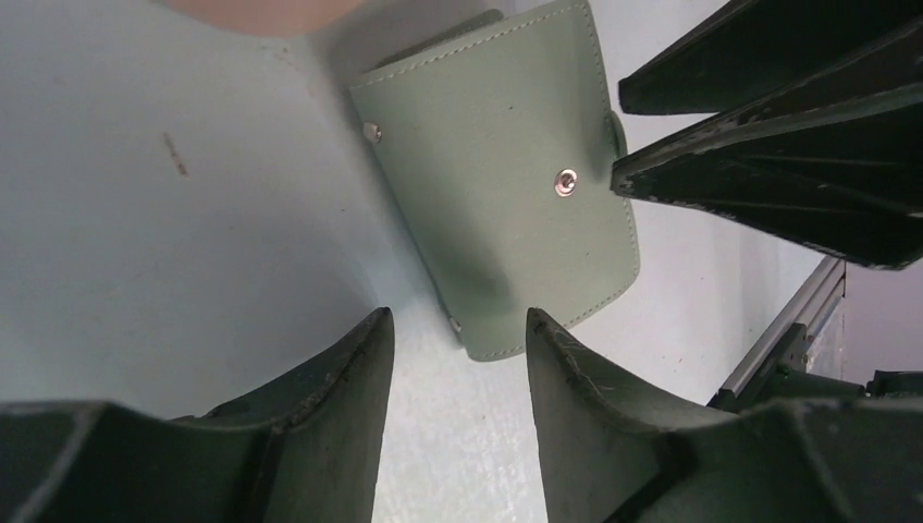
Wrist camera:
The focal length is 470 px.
[request] Distance the end effector must still advance to draw even with the card holder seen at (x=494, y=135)? Reply in plain English.
[reply] The forward offset of the card holder from the gripper's fingertips along the gripper's axis is 3.7 cm.
[request] Tell me the sideways distance I'd have to cover to line up with the card holder. Reply in plain English.
[reply] Measured left/right from the fingertips, the card holder sits 1.1 cm right.
